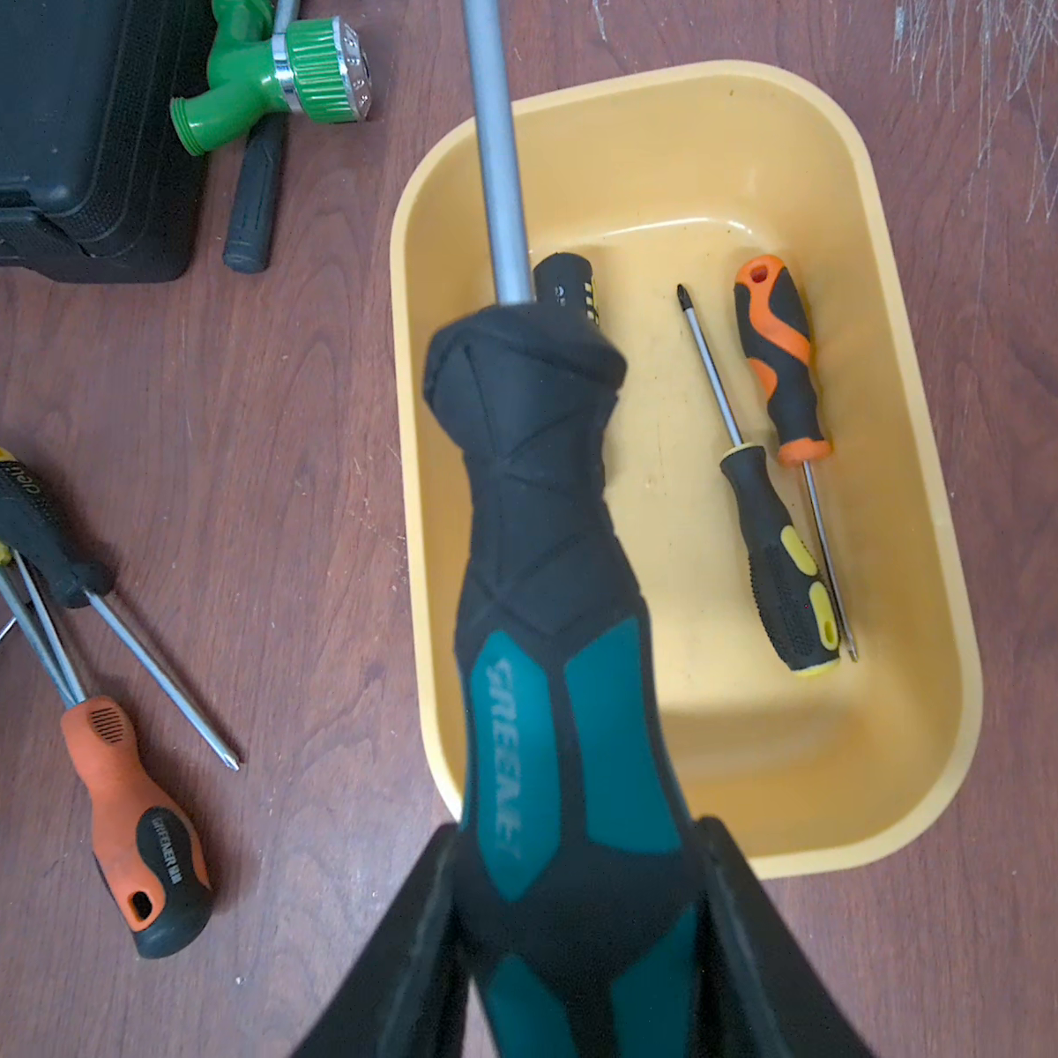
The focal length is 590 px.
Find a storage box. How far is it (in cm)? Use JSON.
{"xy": [681, 78], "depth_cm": 20.5}
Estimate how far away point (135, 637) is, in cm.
25.8
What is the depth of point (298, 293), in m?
0.28
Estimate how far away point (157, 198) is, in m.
0.27
